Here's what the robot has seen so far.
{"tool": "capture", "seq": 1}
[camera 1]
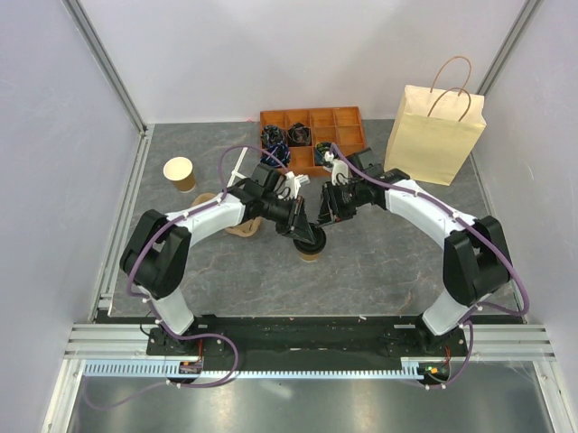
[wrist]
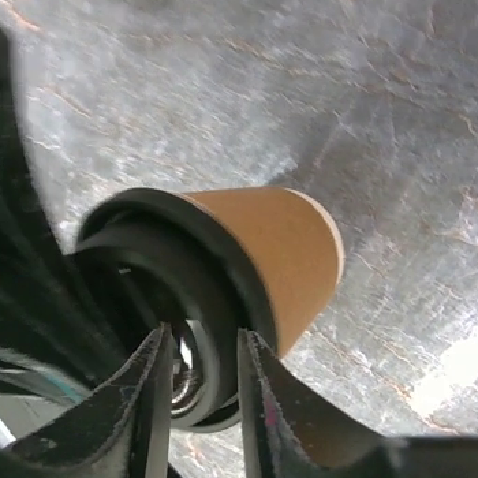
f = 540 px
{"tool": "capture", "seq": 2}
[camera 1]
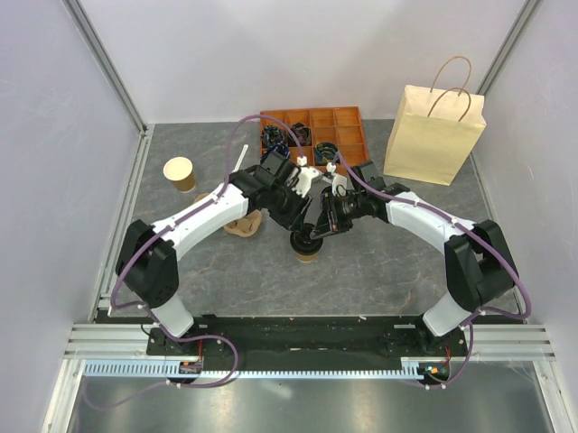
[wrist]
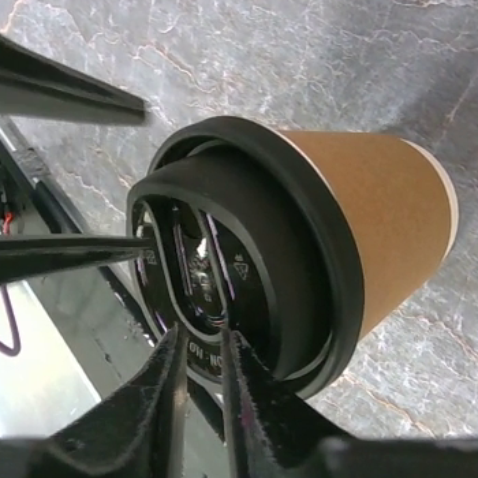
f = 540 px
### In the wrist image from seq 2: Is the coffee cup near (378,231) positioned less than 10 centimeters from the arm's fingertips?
Yes

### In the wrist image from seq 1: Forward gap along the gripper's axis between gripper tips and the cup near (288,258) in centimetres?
I'd say 4.3 centimeters.

